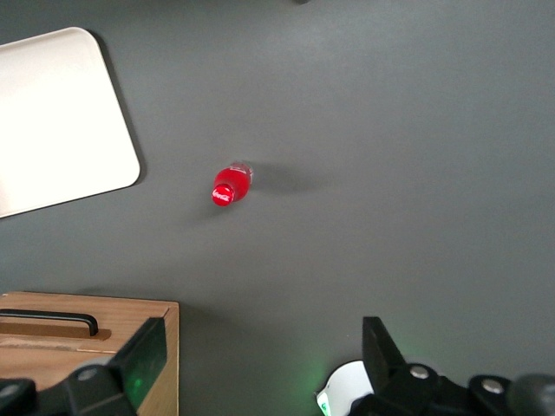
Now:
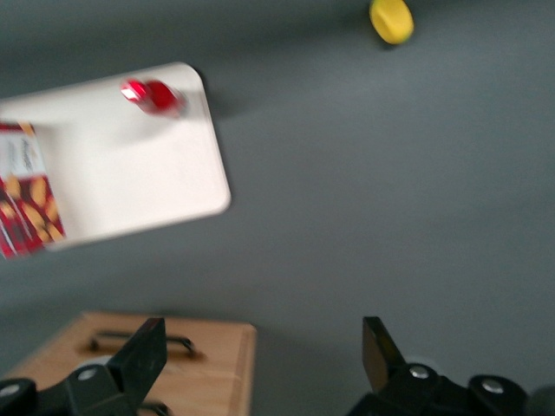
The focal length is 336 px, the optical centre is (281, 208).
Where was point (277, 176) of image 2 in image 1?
[191, 145]
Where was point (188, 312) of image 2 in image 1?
[111, 290]
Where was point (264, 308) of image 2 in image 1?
[188, 286]
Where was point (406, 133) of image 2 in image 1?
[327, 94]
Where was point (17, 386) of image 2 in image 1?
on the gripper
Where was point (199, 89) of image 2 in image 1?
[99, 54]
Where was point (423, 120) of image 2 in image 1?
[346, 80]
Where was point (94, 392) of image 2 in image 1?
on the gripper
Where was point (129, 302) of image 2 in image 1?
[50, 281]
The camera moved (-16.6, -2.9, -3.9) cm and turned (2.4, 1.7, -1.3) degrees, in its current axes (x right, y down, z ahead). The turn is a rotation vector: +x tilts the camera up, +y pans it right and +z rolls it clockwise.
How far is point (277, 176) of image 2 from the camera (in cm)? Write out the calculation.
Match in image 1: (191, 145)
Lens distortion: small
Corrected for the turn = (191, 145) rotated by (-2.4, -1.7, 1.3) degrees = (182, 157)
Disparity in x = 182 - 277 = -95 px
Pixels from centre = 182 - 281 = -99 px
Depth = (focal length * move right - pixels from centre * move ahead) / disparity = (336 * (-16.6) - (-99) * (-3.9)) / (-95) = (-5577.6 - 386.1) / (-95) = -5963.7 / (-95) = 62.8 cm
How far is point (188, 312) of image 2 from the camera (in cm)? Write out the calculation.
Match in image 1: (111, 290)
Lens distortion: small
Corrected for the turn = (111, 290) rotated by (-2.4, -1.7, 1.3) degrees = (94, 302)
Disparity in x = 94 - 188 = -94 px
Pixels from centre = 94 - 281 = -187 px
Depth = (focal length * move right - pixels from centre * move ahead) / disparity = (336 * (-16.6) - (-187) * (-3.9)) / (-94) = (-5577.6 - 729.3) / (-94) = -6306.9 / (-94) = 67.1 cm
